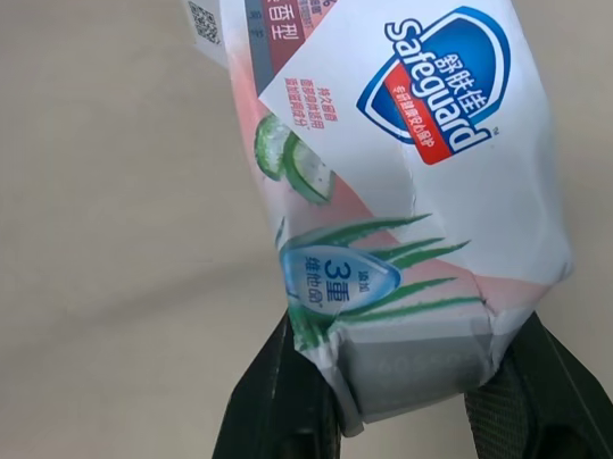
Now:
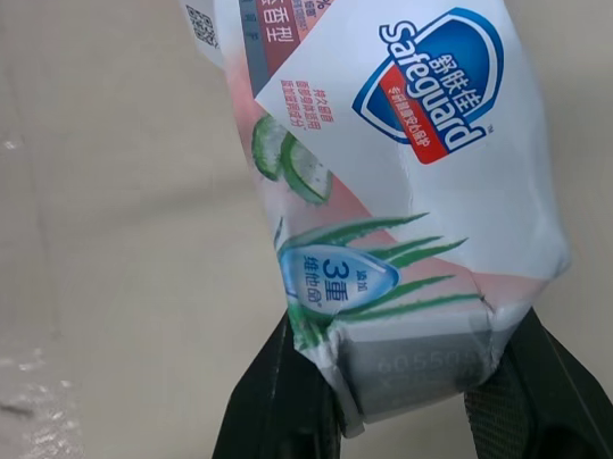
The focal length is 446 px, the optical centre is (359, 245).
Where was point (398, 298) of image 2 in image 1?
moved
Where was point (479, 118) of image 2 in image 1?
moved
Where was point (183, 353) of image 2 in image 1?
out of view
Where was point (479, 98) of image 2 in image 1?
moved
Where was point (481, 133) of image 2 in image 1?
moved
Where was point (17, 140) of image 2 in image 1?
out of view
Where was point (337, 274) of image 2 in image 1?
moved
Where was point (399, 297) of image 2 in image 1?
moved
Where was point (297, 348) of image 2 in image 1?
on the gripper
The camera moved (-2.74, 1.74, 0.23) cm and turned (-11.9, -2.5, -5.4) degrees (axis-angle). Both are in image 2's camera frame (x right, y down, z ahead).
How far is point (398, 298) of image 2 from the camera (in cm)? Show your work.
Match in image 1: it moved, so can't triangulate
Depth by eye ≈ 6.2 cm
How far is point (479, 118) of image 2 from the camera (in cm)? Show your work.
Match in image 1: it moved, so can't triangulate
Depth by eye ≈ 7.7 cm
